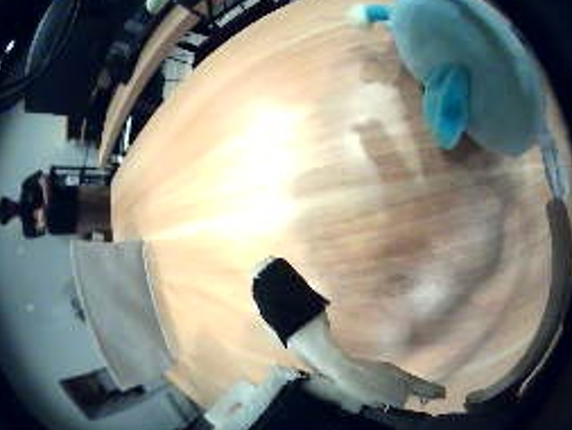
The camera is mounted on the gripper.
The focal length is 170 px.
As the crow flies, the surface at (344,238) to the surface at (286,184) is 64 mm.
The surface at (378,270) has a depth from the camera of 112 mm.
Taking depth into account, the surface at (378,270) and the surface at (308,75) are 171 mm apart.
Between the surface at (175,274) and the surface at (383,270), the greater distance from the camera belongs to the surface at (175,274).
